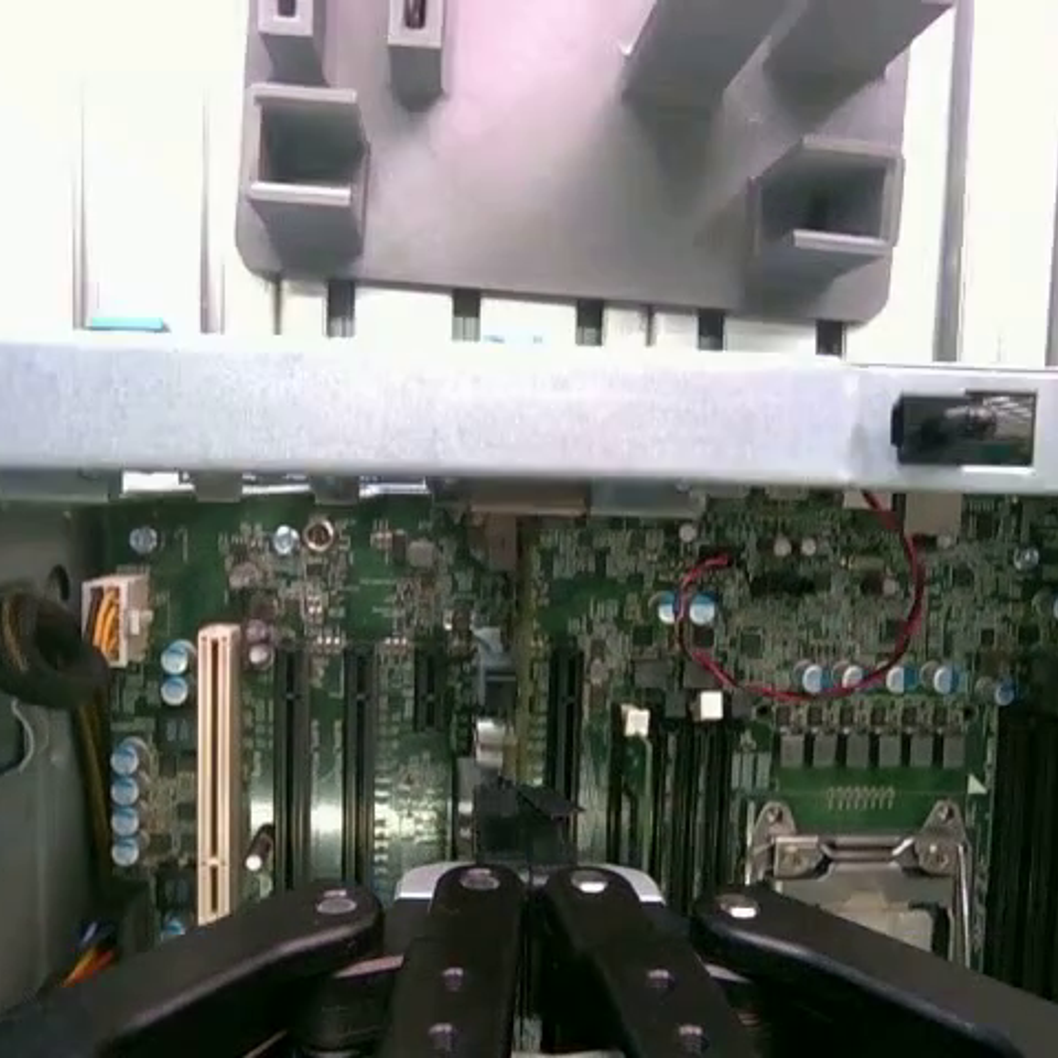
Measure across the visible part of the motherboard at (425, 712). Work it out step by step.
Actual span ≈ 27.4 cm
Endpoints: (114, 703), (997, 731)
Apparent span = √((997 - 114)² + (731 - 703)²) = 883 px
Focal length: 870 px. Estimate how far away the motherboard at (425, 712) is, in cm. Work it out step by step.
Distance from the camera = focal length · actual span / apparent span = 870 · 27.4 / 883 = 27.0 cm
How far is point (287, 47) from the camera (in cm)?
24.7
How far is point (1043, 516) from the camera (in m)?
0.27
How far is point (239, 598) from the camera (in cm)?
25.7
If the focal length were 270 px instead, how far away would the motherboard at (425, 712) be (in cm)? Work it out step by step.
Distance from the camera = focal length · actual span / apparent span = 270 · 27.4 / 883 = 8.4 cm
